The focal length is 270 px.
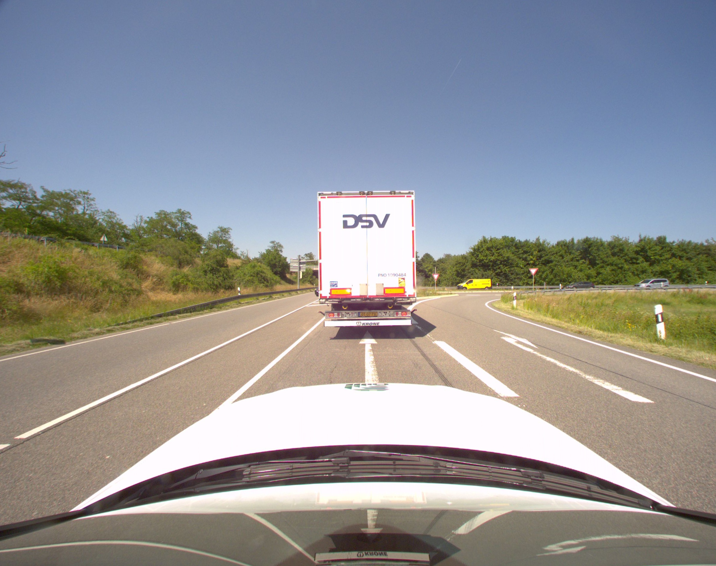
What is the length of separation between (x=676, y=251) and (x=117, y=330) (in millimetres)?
82184

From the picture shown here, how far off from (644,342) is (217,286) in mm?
28849

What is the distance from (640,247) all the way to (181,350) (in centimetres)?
7254

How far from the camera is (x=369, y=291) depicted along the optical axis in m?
7.48

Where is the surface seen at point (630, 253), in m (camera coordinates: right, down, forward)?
(50.79, -5.32, 50.89)

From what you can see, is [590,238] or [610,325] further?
[590,238]

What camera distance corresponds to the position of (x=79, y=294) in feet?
45.4

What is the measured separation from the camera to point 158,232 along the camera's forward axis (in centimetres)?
5371

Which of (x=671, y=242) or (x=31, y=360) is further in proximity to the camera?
(x=671, y=242)

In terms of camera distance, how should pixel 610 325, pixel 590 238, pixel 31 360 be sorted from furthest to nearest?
pixel 590 238
pixel 610 325
pixel 31 360

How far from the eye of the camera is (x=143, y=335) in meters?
8.48

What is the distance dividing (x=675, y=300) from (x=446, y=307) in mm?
34512

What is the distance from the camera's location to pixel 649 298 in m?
30.3

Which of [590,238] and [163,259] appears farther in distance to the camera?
[590,238]

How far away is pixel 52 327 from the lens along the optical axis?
9.19 meters

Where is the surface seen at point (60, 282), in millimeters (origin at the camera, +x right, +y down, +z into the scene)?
(-14483, 44, 12835)

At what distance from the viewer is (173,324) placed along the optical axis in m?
10.7

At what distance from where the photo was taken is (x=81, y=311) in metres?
12.7

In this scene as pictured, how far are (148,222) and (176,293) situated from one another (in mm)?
46178

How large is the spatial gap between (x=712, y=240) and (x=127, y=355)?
94112 mm

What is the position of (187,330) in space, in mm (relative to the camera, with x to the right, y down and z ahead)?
(-6041, 1655, 9199)

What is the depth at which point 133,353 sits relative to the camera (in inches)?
239

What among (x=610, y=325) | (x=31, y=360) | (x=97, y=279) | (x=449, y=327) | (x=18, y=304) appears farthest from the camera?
(x=97, y=279)
